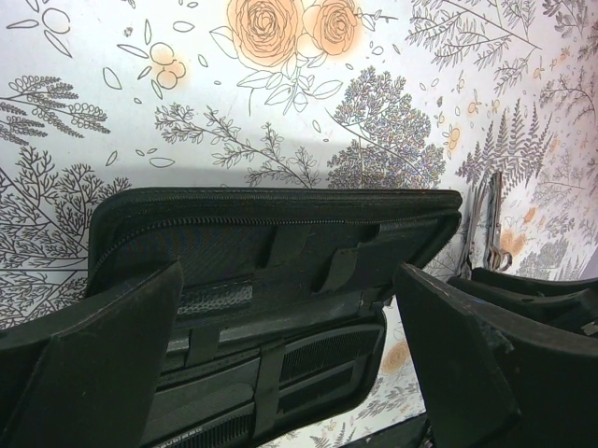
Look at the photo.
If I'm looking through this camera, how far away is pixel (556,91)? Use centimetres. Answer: I'd estimate 34.1 centimeters.
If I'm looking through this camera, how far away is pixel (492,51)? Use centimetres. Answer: I'd estimate 26.6 centimeters.
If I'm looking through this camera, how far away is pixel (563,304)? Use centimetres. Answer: I'd estimate 26.7 centimeters.
